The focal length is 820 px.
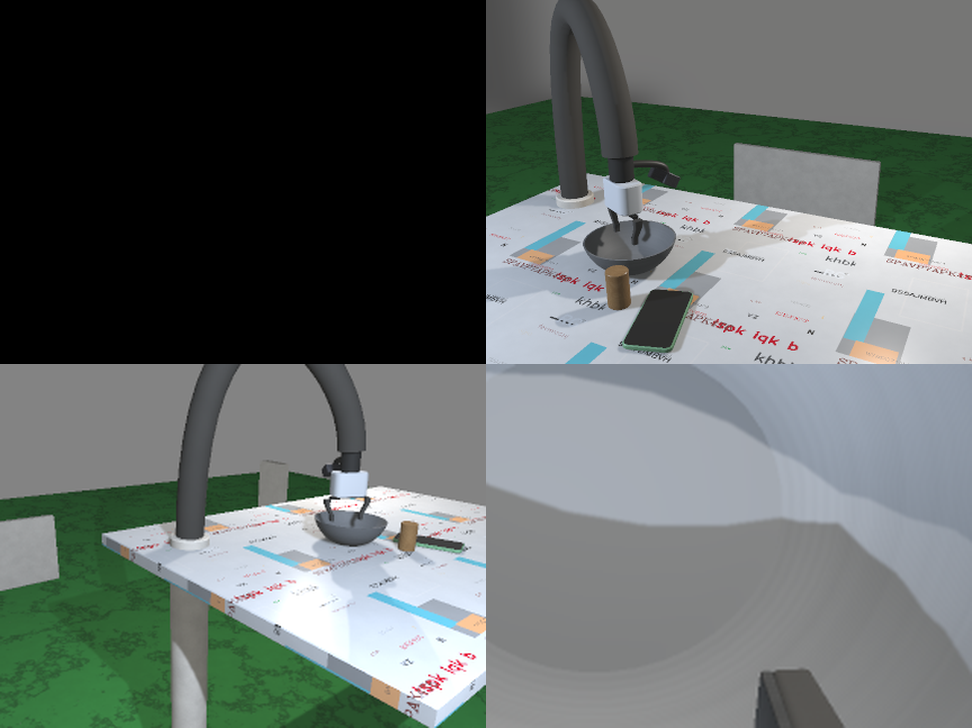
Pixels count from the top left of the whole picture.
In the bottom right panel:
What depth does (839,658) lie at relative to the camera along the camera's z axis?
0.173 meters

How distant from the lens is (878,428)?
0.151m

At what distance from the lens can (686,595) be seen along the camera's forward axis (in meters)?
0.169

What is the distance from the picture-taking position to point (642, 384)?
146 mm
